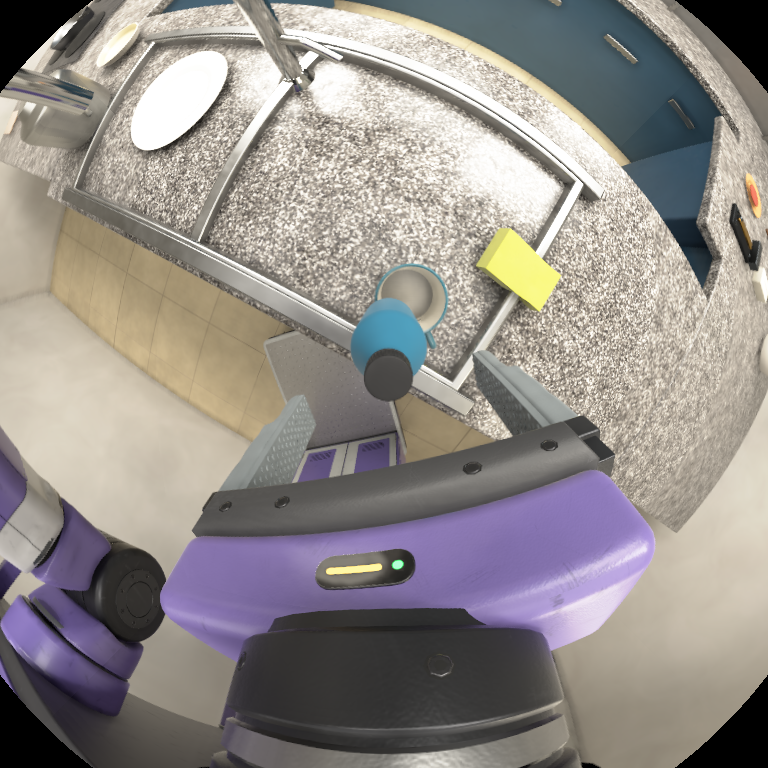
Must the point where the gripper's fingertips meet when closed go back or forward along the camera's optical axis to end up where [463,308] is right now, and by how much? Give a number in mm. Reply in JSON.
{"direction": "forward", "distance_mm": 301}

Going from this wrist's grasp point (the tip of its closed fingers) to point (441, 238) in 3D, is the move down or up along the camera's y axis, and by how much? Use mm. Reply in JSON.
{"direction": "up", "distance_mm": 251}

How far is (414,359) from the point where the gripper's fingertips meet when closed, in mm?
54

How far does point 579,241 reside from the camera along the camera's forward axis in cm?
42.7

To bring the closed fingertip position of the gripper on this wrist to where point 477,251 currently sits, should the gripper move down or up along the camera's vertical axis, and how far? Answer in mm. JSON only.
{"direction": "up", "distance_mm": 233}

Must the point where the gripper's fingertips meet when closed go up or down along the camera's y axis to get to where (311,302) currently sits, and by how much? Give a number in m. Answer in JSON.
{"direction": "up", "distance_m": 0.140}

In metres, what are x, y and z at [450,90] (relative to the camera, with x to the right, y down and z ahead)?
(0.115, -0.509, 0.309)

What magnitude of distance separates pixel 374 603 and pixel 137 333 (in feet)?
7.097

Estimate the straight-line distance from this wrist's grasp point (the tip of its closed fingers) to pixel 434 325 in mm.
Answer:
230

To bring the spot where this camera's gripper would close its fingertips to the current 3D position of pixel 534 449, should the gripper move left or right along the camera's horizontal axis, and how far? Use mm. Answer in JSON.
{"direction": "right", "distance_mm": 33}

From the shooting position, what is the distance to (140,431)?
3.844 feet

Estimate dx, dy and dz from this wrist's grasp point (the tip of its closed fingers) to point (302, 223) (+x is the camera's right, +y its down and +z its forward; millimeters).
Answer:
(-145, -281, 250)

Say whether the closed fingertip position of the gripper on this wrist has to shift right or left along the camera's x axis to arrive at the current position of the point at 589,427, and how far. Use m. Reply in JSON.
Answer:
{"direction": "right", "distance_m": 0.061}

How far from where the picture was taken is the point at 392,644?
2.6cm

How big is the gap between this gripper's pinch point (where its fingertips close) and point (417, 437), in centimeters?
149.1

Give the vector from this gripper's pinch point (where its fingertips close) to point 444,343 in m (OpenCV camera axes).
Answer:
(0.104, -0.077, 0.325)

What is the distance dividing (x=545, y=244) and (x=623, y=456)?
2.080 ft

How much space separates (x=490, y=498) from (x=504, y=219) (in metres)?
0.520

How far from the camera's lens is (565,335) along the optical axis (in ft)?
1.631

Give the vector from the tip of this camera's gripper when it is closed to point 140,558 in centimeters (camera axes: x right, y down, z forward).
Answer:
(-26.4, 18.2, 0.6)
